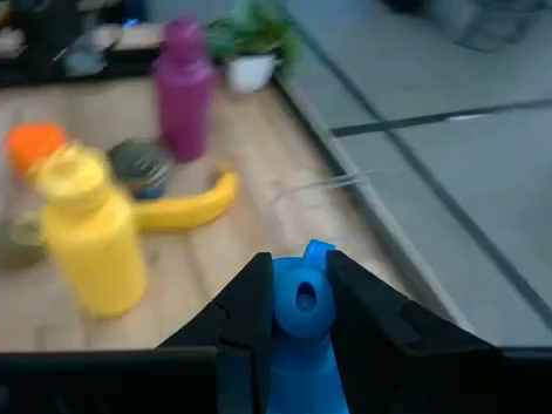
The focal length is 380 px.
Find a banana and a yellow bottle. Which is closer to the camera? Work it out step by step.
Banana: at (169, 215), depth: about 44.9 cm
Yellow bottle: at (88, 224), depth: about 29.4 cm
Compare the depths: 29.4 < 44.9
Closer: yellow bottle
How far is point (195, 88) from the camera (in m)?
0.465
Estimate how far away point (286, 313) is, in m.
0.088
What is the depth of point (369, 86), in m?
2.410
